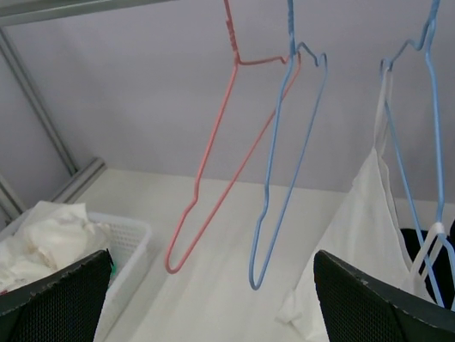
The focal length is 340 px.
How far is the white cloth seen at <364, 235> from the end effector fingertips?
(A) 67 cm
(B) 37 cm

B

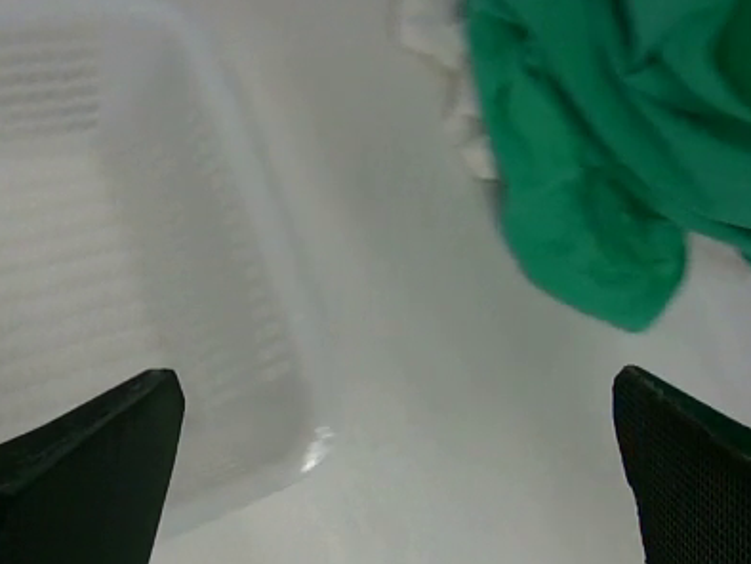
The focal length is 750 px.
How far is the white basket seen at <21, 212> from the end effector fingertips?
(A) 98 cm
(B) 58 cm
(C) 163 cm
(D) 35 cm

D

